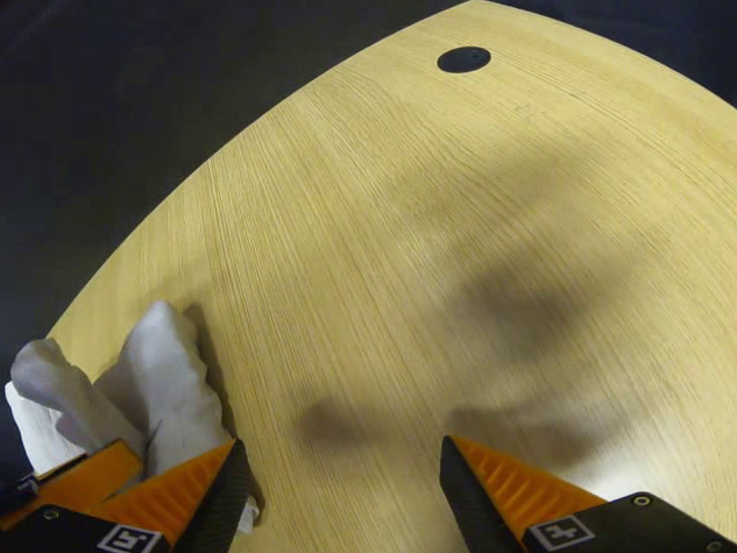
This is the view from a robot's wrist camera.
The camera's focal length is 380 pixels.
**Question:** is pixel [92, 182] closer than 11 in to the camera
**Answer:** no

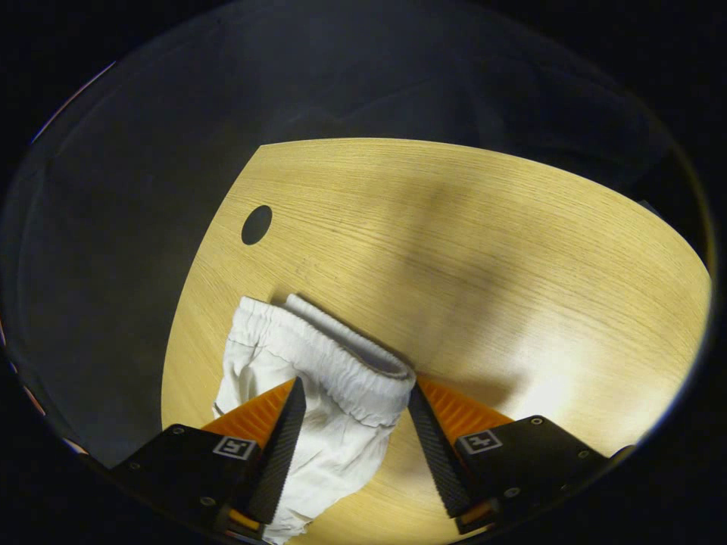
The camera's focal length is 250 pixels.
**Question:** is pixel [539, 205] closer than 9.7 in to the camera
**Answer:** yes

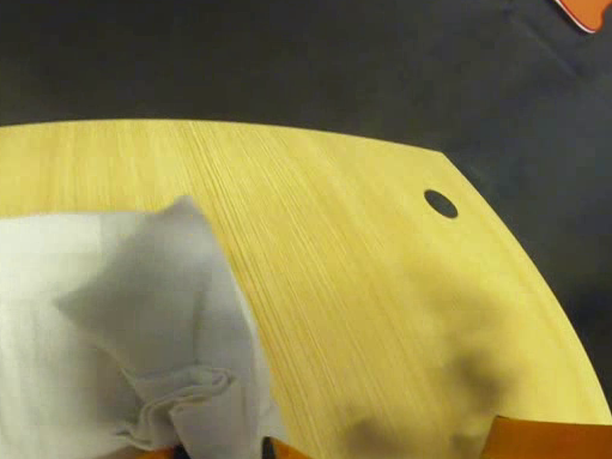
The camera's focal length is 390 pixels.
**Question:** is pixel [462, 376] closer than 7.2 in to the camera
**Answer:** no

